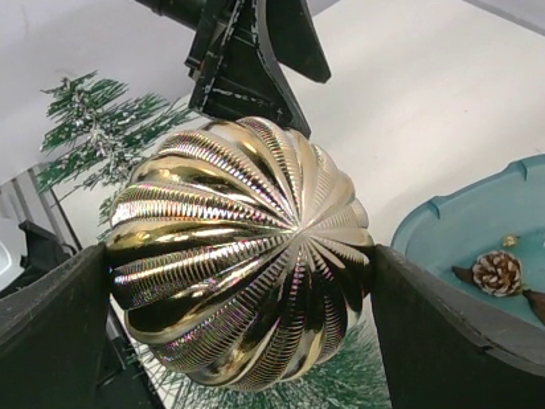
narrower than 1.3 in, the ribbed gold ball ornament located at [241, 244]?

no

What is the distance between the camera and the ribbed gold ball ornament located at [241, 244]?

123 mm from the camera.

